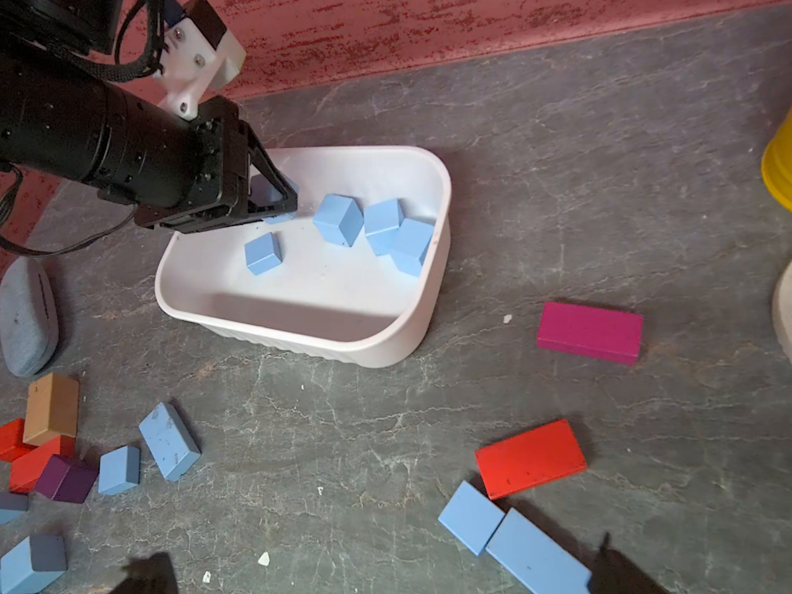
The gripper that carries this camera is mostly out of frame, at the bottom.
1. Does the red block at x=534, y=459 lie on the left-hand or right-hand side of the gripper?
Right
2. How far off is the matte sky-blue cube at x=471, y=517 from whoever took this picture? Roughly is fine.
26 centimeters
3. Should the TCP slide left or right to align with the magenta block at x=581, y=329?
Right
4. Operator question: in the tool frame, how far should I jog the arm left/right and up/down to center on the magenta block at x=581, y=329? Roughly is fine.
Right by 13 centimeters, then down by 3 centimeters
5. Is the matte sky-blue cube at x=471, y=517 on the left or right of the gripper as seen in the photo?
Right
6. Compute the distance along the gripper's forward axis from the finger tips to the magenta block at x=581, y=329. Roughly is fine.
19 centimeters
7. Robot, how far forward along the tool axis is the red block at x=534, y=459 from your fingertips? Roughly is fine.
14 centimeters
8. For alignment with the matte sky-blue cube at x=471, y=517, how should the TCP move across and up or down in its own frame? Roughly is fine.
Right by 6 centimeters, then down by 12 centimeters
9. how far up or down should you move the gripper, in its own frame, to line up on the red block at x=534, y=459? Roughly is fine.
Down by 9 centimeters
